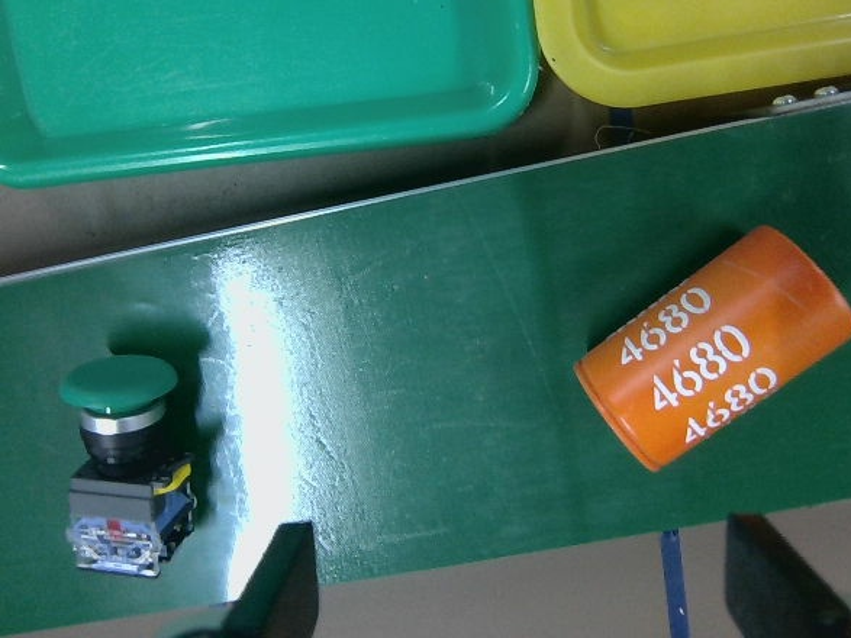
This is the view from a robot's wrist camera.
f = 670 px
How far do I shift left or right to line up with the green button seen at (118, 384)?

13.7 centimeters to the left, more or less.

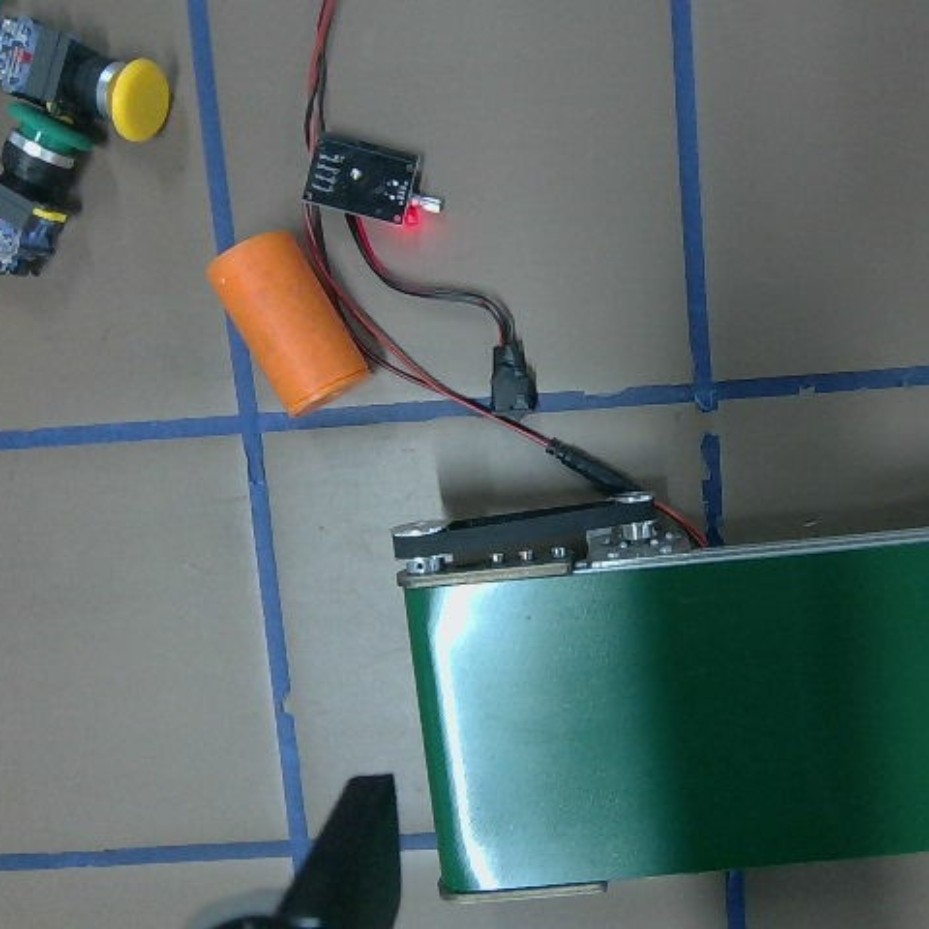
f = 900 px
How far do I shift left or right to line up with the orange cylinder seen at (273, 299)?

16.7 centimeters to the left, more or less.

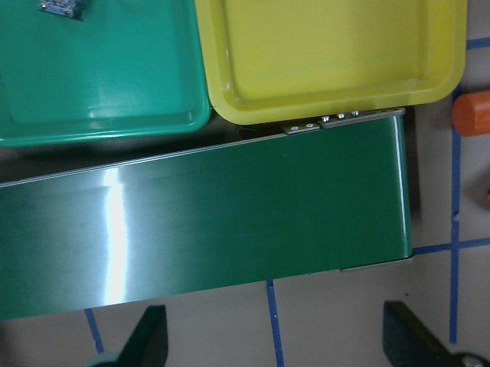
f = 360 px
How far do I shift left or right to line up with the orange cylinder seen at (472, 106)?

22.5 centimeters to the right, more or less.

